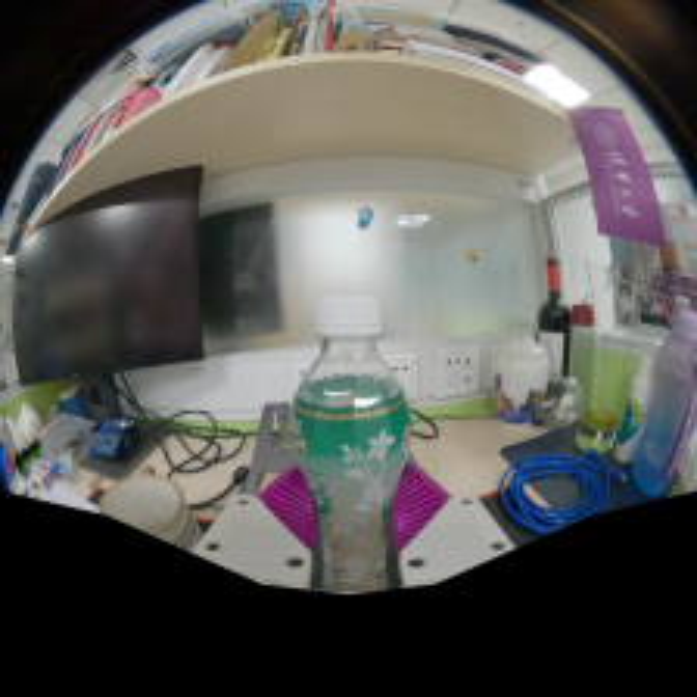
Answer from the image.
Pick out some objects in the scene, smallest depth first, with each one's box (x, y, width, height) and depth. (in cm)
1. white ceramic teapot: [495, 336, 56, 87], 34.0 cm
2. black cable: [115, 373, 140, 137], 36.1 cm
3. wine bottle: [538, 255, 31, 122], 37.0 cm

